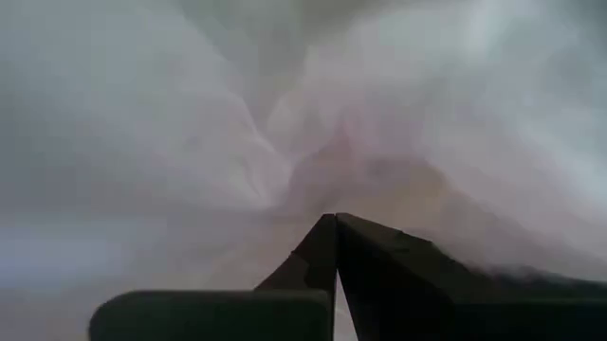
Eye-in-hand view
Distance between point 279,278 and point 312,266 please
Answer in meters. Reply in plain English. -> Approximately 0.008 m.
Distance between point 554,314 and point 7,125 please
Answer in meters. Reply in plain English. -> Approximately 0.282 m.
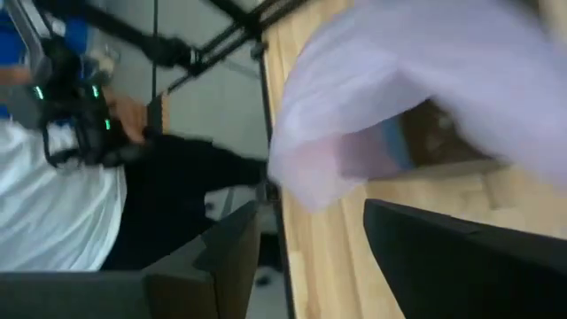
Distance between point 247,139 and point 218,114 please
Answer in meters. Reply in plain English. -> Approximately 0.374 m.
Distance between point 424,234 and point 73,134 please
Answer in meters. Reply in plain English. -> Approximately 0.503 m.
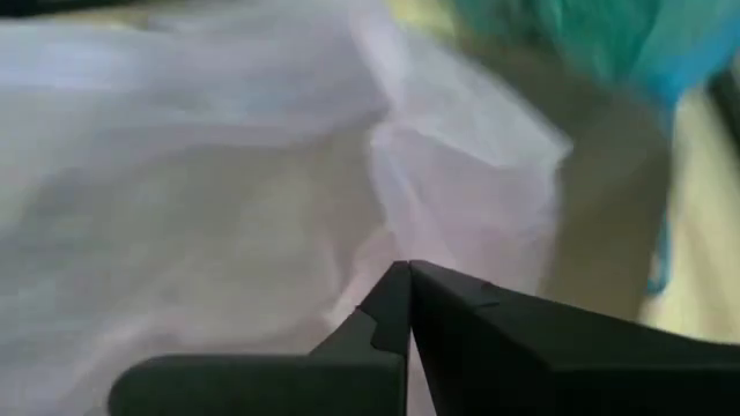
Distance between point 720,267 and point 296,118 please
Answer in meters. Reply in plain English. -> Approximately 0.378 m.
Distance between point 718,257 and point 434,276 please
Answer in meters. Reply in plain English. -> Approximately 0.355 m.
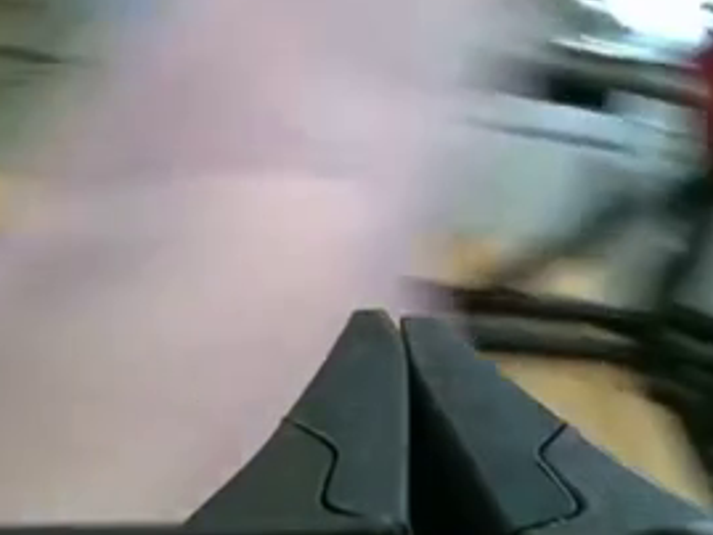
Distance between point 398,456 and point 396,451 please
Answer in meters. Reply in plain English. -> Approximately 0.001 m.
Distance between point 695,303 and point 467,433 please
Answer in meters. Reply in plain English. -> Approximately 0.791 m.
